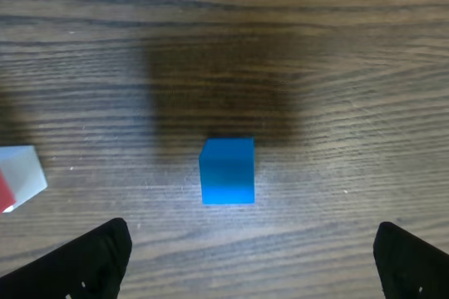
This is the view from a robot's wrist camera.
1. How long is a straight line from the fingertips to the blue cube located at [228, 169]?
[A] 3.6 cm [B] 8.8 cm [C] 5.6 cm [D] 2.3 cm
[A]
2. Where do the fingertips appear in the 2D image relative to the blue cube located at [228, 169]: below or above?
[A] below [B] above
[A]
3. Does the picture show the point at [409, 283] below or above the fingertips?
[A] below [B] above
[A]
